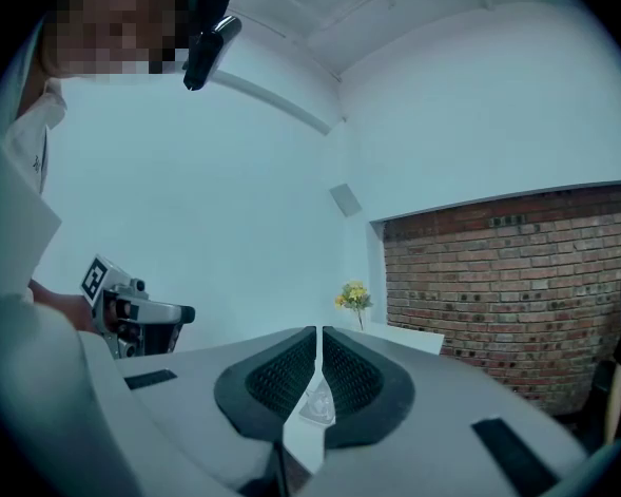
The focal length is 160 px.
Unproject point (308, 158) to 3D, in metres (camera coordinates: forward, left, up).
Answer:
(0.891, 0.018, 0.547)

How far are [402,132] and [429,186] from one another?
408 mm

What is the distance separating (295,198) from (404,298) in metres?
0.92

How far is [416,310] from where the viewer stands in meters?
0.85

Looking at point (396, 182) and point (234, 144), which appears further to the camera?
point (396, 182)

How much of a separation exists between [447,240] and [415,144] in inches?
23.31

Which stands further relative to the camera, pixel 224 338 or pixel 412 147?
pixel 412 147

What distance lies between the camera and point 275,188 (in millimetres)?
743

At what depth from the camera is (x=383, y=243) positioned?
1053 mm

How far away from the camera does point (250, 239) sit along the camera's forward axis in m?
0.65

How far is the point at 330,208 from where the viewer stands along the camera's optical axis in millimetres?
978

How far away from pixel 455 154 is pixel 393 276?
82.7 cm

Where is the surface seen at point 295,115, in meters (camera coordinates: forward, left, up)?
(0.839, 0.107, 0.849)

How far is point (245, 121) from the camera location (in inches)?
25.30

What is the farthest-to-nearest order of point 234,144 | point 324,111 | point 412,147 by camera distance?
point 324,111 > point 412,147 > point 234,144

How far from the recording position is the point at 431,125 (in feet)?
2.03

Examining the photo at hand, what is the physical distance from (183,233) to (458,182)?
1.22m

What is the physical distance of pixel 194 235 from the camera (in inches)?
20.20

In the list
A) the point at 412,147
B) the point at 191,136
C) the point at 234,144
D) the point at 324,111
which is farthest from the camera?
the point at 324,111

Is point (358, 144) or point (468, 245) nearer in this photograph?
point (468, 245)

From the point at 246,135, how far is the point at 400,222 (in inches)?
40.61

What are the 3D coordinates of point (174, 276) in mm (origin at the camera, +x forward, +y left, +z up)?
(459, 471, -100)

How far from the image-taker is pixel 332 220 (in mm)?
980
